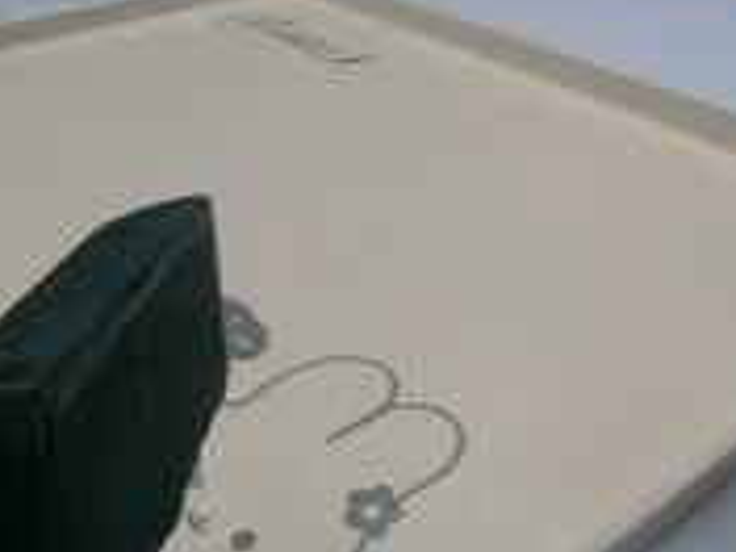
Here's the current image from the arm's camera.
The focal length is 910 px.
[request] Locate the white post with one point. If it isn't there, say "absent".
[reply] absent
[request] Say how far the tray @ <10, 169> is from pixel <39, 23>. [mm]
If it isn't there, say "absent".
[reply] about 142mm
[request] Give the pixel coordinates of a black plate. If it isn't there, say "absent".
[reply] absent
